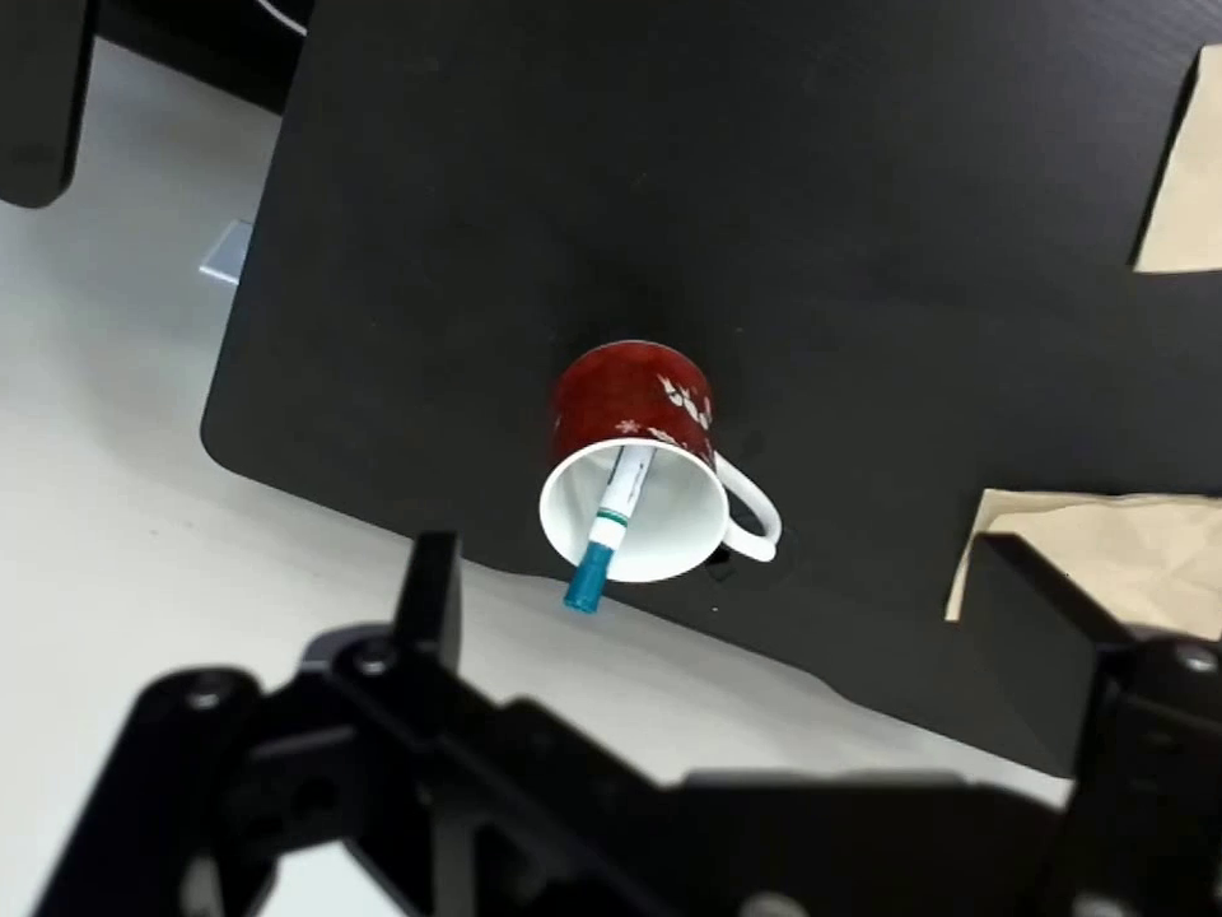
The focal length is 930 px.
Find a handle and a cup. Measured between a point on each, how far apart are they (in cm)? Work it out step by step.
Handle: pixel (744, 543), depth ≈ 50.4 cm
Cup: pixel (630, 392), depth ≈ 46.1 cm
Difference in the image plane ≈ 10.2 cm
Depth difference = 50.4 - 46.1 = 4.3 cm
Straight-line distance = √(difference in the image plane² + depth difference²) = √(10.2² + 4.3²) = 11.1 cm
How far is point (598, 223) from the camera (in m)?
0.469
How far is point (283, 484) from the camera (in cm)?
57.9
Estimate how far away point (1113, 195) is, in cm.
44.9
